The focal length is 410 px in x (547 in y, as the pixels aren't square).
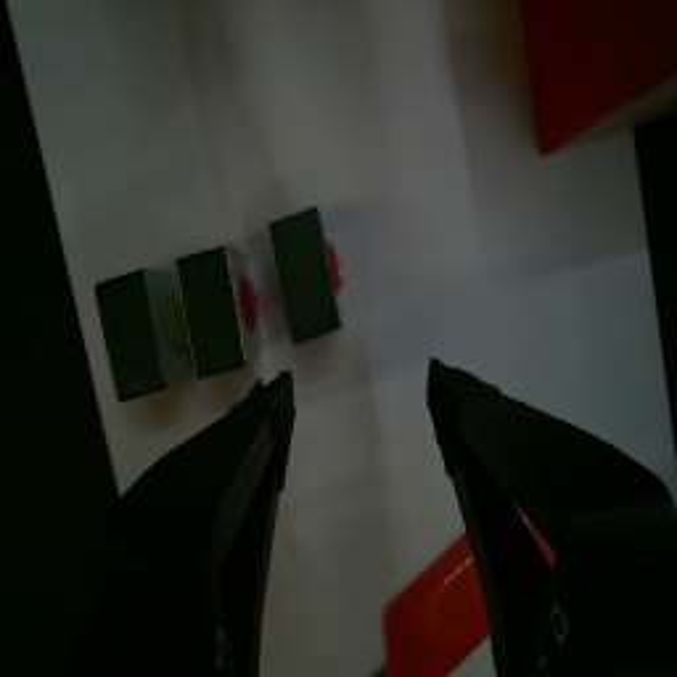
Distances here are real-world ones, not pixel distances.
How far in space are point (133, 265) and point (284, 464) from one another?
0.396 ft

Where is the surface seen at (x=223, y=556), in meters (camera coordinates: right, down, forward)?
(-0.022, 0.030, 0.077)

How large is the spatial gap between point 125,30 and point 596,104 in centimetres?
20.7

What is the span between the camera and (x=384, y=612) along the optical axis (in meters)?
0.211

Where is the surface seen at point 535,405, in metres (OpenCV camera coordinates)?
(0.097, 0.025, 0.206)

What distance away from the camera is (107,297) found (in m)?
0.165

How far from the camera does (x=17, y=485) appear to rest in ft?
0.671

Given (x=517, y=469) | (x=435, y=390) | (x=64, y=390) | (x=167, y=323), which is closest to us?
(x=517, y=469)

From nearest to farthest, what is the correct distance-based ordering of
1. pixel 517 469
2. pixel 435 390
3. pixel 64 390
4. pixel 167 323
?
pixel 517 469 → pixel 435 390 → pixel 167 323 → pixel 64 390

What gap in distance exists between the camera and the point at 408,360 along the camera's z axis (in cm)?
20.4

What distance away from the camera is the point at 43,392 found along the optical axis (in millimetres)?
202

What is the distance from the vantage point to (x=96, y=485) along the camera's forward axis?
205mm

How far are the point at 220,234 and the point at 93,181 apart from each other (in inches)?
2.51

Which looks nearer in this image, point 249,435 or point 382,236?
point 249,435

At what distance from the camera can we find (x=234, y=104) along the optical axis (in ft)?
0.643

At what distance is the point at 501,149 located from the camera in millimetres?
199

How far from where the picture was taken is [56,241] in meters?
0.198

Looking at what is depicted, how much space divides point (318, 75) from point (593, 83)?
0.116 meters

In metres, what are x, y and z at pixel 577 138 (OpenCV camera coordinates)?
(0.101, -0.064, 0.175)

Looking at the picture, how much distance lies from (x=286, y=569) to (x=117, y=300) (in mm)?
125

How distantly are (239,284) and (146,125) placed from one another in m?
0.078

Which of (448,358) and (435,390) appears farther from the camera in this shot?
(448,358)
